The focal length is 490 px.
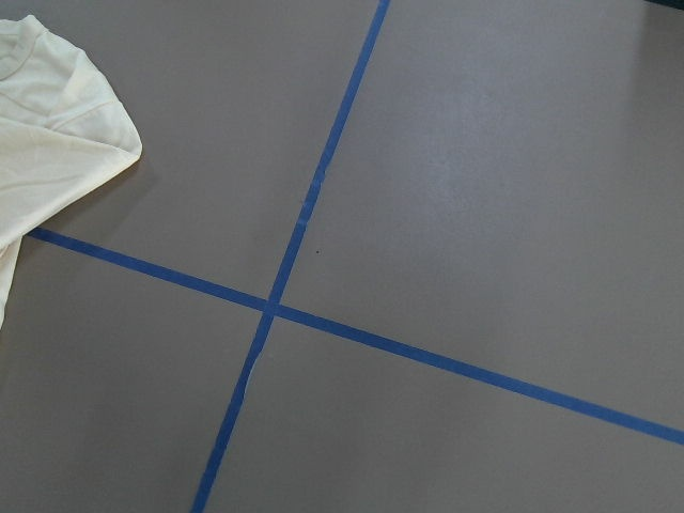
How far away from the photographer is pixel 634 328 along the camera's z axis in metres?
0.40

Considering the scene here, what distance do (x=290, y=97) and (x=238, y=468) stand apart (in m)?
0.32

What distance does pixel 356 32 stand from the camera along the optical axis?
478 mm

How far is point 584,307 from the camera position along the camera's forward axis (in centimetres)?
40.9

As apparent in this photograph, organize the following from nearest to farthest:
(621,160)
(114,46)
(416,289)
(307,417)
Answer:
(307,417) → (416,289) → (621,160) → (114,46)

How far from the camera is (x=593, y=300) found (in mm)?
410

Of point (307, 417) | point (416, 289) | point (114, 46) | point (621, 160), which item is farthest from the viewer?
point (114, 46)

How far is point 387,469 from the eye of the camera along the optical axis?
375 millimetres

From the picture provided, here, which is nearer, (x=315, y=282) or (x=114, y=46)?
(x=315, y=282)

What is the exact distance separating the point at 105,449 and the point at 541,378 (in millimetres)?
344

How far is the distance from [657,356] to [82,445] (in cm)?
45.9

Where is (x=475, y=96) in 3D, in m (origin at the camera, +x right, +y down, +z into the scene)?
(0.123, -0.147, 0.460)

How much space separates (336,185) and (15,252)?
27.7cm

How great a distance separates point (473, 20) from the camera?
0.48 m

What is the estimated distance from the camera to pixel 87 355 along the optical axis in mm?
396

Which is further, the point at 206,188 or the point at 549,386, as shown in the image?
the point at 206,188

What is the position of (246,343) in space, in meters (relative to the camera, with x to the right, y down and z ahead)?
(-0.078, 0.072, 0.399)

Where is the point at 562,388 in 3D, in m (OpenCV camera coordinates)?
(0.174, 0.106, 0.392)

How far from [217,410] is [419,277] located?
7.63 inches

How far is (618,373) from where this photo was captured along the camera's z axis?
0.40m

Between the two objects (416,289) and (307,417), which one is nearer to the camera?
(307,417)

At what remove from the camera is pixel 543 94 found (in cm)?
46.1

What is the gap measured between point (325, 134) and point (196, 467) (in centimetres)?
29.7
